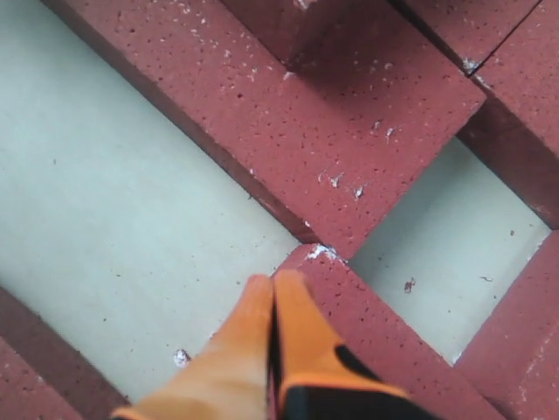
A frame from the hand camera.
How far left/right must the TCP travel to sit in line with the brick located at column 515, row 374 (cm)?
11.6 to the right
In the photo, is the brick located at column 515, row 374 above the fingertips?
no
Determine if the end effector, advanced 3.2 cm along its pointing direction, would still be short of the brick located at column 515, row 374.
yes
